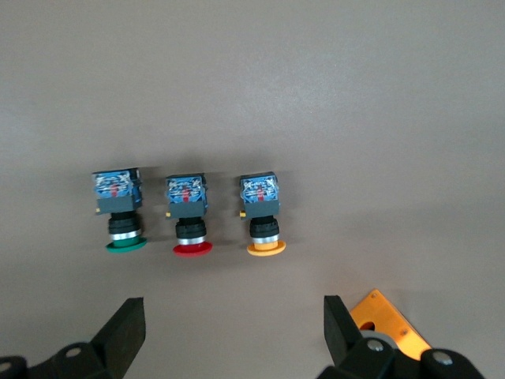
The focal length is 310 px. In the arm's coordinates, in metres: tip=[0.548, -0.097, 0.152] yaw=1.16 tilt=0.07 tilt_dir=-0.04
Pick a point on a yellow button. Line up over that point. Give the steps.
Yellow button: at (263, 215)
Spot straight below the gripper: (238, 220)
Offset right in the image: about 0.024 m
Offset up in the image: about 0.012 m
Image right, in the arm's axes = (cos(yaw), sin(yaw)) = (cos(1.16), sin(1.16)) = (0.399, 0.917)
Image up, in the arm's axes = (-sin(yaw), cos(yaw)) = (-0.917, 0.399)
Move = offset right * image right + offset up * image up = 0.024 * (0.399, 0.917) + 0.012 * (-0.917, 0.399) = (-0.001, 0.027) m
Goal = tip + move = (0.548, -0.097) + (-0.001, 0.027) = (0.547, -0.070) m
Distance to move = sqrt((-0.001)^2 + 0.027^2) = 0.027 m
Lined up already (within 0.02 m)? 0.027 >= 0.02, so no
